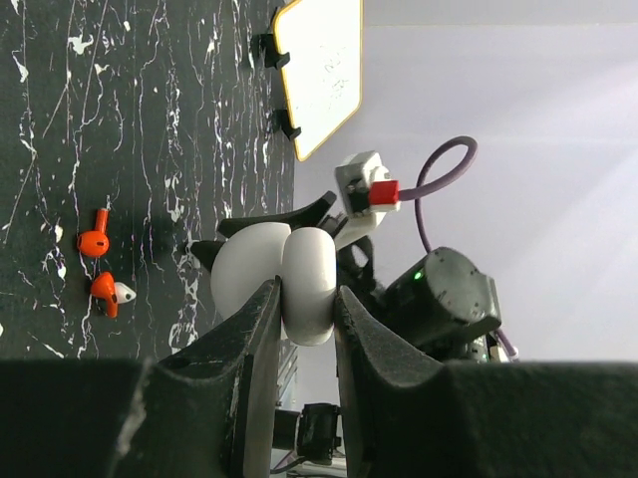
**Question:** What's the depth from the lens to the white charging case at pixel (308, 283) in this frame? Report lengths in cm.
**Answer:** 13.6 centimetres

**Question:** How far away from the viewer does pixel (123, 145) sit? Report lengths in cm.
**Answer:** 26.8 centimetres

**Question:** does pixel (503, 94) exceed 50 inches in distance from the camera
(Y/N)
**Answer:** N

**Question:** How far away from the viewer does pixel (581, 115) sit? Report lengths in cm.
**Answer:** 79.0 centimetres

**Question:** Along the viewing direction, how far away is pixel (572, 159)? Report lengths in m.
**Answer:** 0.797 metres

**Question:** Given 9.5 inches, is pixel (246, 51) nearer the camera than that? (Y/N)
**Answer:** N

